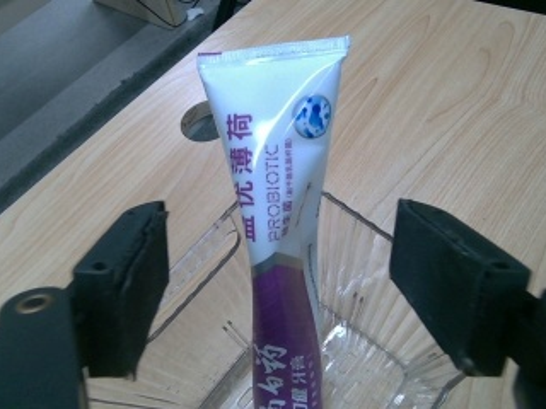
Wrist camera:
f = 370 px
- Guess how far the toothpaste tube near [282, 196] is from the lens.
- ~109 millimetres.
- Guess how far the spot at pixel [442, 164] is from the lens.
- ~269 millimetres.
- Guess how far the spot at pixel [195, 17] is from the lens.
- ~1460 millimetres.
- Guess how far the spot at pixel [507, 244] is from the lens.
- ~234 millimetres.
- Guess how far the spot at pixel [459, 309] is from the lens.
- ~78 millimetres.
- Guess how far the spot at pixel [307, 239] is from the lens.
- ~121 millimetres.
